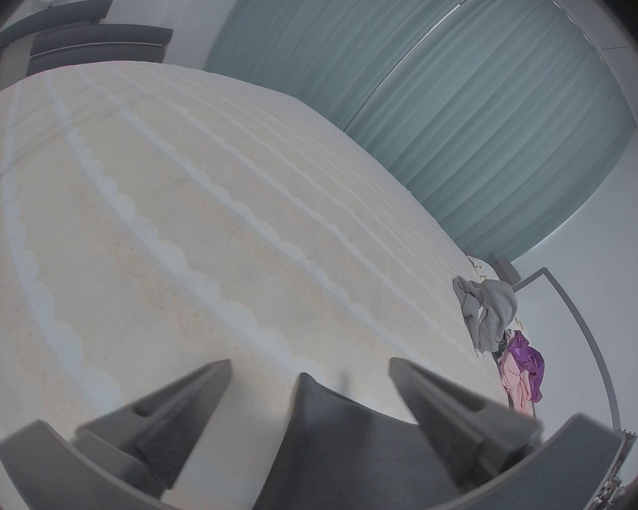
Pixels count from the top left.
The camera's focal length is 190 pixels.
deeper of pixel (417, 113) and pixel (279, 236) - pixel (417, 113)
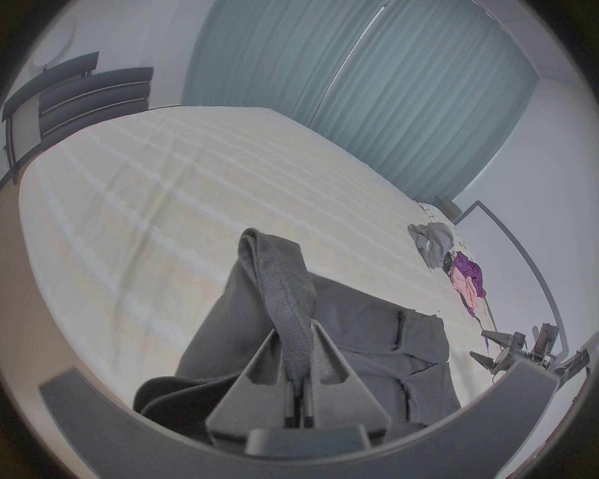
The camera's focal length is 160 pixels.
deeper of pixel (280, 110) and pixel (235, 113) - pixel (280, 110)
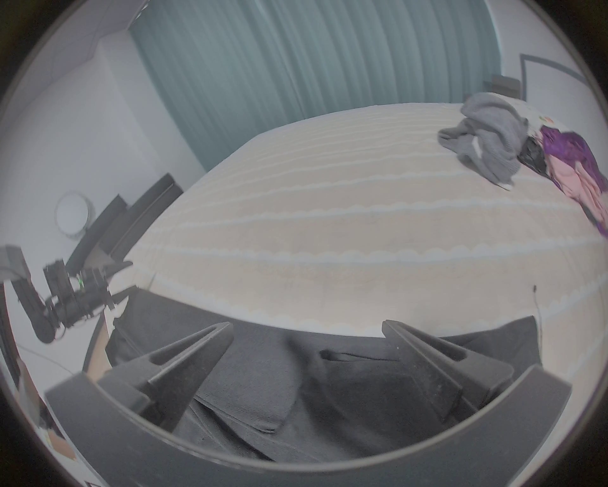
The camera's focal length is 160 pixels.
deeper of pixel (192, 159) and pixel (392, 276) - pixel (192, 159)
